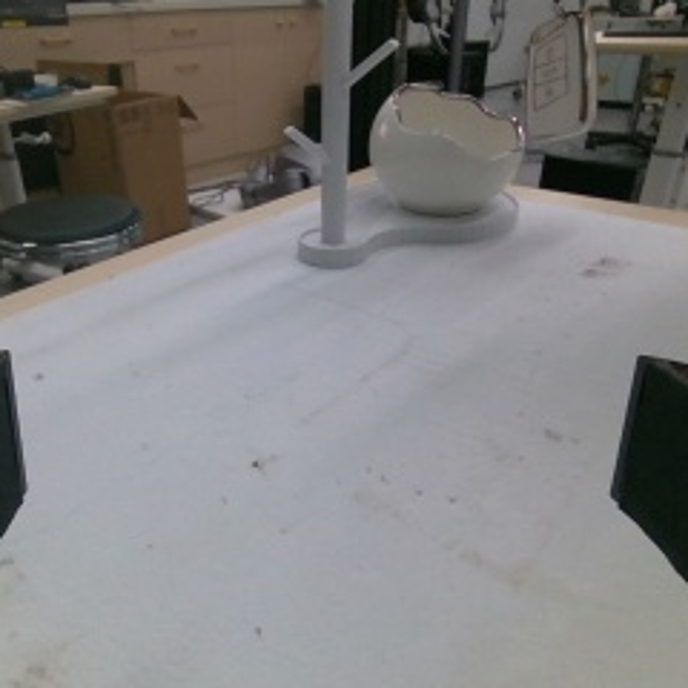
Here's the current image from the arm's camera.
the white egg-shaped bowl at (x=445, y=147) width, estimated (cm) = 12.4
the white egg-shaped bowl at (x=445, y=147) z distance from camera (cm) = 51.1
